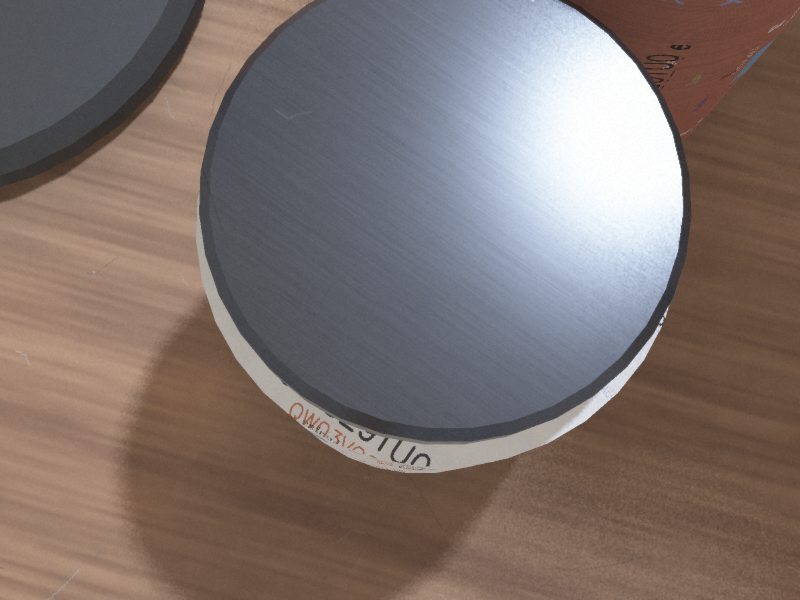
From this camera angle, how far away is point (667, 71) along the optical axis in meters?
0.216

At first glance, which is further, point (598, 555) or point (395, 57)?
point (598, 555)

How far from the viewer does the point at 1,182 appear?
0.917 feet

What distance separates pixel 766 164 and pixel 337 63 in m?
0.166

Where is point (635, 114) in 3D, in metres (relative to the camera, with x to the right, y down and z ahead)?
(0.039, -0.031, 0.173)

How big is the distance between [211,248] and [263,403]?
0.381ft

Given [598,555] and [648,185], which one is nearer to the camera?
[648,185]

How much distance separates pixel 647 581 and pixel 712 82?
13.0cm

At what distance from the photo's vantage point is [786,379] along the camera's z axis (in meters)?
0.282

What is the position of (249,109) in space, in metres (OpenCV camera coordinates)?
(-0.025, -0.032, 0.172)

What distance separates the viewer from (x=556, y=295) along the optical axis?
167mm

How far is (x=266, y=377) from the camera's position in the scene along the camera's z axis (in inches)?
7.16

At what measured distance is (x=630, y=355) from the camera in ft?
0.548

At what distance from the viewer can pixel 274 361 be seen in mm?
165

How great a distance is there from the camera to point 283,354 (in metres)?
0.165

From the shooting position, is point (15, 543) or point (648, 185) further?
point (15, 543)

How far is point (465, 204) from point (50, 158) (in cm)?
15.2

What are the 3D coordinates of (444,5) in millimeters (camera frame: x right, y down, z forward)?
(8, -50, 176)

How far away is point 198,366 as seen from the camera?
0.280m

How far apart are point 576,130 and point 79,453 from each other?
169 mm

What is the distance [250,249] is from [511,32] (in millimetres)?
57
